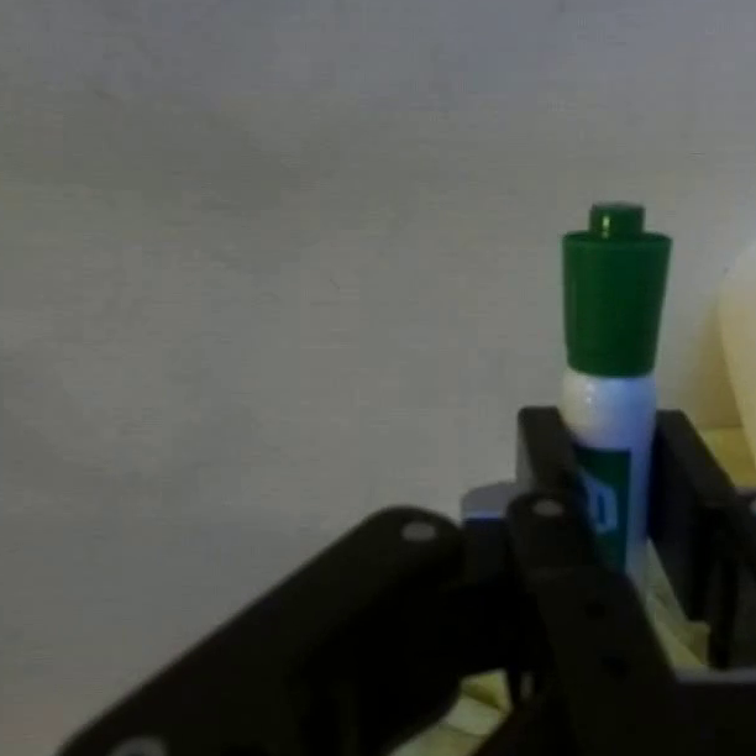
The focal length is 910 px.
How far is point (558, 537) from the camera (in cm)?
12.0
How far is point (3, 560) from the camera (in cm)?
34.4
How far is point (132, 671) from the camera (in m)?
0.389
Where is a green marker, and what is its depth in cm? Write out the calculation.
Location: (617, 256)
Edge pixels: (562, 388), (655, 395)
Size in pixels = sqrt((655 - 562)^2 + (395 - 388)^2) = 93 px
Physical size ≈ 1.6 cm
Distance from the camera = focal length * physical size / size in pixels = 910 * 1.6 / 93 = 15.7 cm
